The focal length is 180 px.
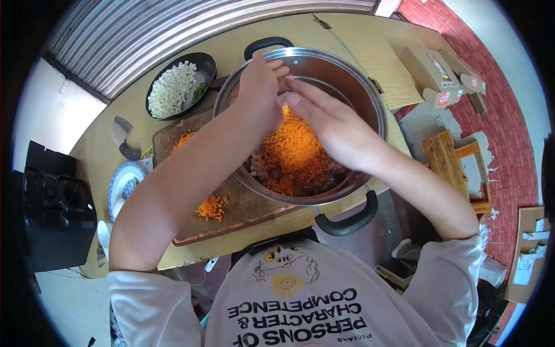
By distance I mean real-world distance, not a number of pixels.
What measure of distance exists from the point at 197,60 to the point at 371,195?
1.931 ft

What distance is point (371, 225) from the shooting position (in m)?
1.370

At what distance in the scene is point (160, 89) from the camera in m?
0.351

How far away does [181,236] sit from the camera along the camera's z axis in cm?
33.9

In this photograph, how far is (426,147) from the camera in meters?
1.120

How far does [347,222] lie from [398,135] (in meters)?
0.338

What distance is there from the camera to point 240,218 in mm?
353

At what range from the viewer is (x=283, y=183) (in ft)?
1.147

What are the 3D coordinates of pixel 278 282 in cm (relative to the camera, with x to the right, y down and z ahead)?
(-1.1, 15.4, 23.0)

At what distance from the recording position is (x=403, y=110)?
1.374 meters

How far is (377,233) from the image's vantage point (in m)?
1.338

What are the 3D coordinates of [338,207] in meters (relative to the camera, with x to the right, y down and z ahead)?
(0.115, 0.063, 0.366)

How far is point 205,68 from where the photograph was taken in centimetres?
41.7

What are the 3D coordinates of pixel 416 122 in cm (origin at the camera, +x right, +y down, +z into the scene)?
(122.1, -51.3, 125.8)

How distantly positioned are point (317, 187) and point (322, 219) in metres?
0.130

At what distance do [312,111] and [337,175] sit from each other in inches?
9.19
